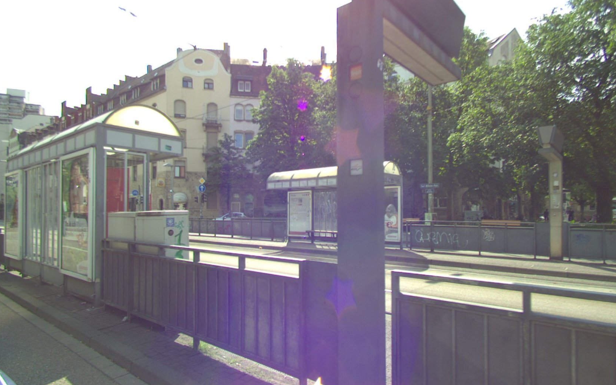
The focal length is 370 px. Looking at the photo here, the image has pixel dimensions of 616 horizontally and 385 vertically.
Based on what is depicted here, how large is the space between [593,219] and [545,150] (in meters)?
46.0

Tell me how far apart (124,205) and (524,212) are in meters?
43.9

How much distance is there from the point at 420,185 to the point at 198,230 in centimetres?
1246

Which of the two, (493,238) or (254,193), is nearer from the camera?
(493,238)

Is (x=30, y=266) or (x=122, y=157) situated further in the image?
(x=30, y=266)

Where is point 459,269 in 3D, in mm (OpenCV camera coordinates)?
(3704, 1826, 9144)

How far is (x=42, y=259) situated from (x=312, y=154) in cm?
2399

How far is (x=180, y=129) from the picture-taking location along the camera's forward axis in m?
6.22

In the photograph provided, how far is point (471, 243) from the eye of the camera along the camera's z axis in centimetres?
1119

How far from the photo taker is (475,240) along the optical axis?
11.1 meters

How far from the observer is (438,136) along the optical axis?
2633 cm

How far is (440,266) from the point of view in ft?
31.7

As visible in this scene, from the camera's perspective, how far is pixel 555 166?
20.0 metres

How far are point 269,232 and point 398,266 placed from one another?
7792mm

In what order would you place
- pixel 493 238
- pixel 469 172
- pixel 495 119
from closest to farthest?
pixel 493 238 < pixel 495 119 < pixel 469 172

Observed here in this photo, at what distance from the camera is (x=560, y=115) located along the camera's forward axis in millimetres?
17212

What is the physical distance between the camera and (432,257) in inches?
399

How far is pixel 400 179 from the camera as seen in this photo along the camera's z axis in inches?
490

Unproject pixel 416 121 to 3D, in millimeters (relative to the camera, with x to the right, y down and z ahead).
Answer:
(6295, -4005, 21950)

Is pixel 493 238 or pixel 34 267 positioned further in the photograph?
pixel 493 238

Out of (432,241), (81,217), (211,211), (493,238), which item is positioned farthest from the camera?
(211,211)

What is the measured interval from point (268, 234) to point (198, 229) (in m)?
5.44

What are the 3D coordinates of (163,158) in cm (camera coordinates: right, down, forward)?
(-259, -59, 659)
